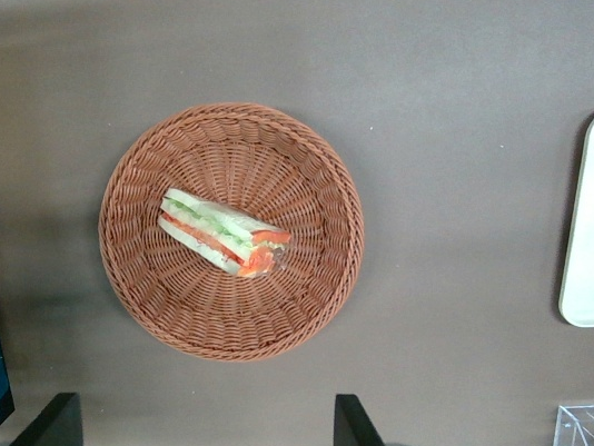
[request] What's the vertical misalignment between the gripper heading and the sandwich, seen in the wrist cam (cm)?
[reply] up 3.8 centimetres
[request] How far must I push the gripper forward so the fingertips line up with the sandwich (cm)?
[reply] 27.5 centimetres
